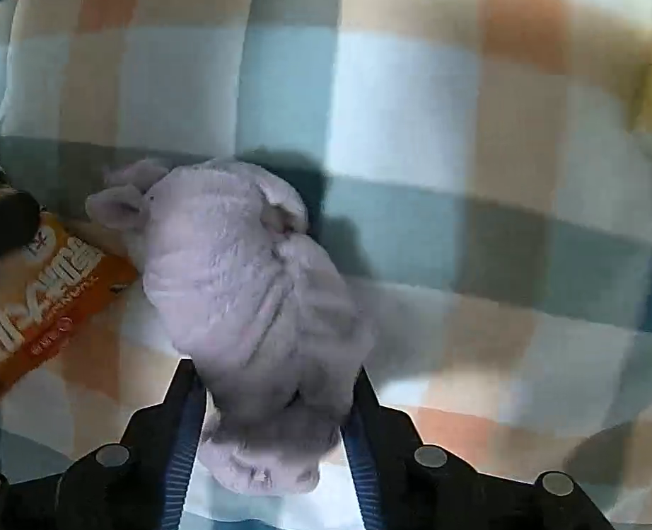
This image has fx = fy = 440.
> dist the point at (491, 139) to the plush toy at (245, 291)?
93 mm.
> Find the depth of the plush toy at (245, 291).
97 mm.
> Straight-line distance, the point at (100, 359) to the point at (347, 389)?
111 mm.
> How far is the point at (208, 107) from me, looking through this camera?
136 mm.
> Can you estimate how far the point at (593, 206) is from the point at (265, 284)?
116 mm.
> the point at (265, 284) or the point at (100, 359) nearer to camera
The point at (265, 284).
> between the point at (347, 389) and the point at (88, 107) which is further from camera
The point at (88, 107).
